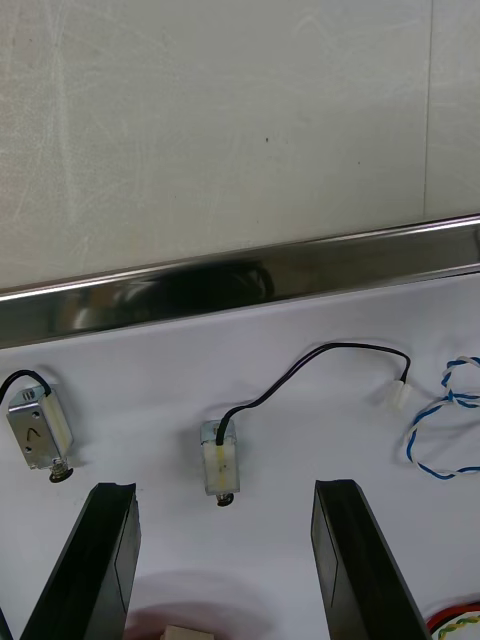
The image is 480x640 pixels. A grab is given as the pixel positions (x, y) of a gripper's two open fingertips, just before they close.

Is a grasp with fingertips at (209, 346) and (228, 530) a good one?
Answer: Yes

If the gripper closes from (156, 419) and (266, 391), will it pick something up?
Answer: No

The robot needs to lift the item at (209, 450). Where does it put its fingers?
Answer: [[166, 452], [271, 440]]

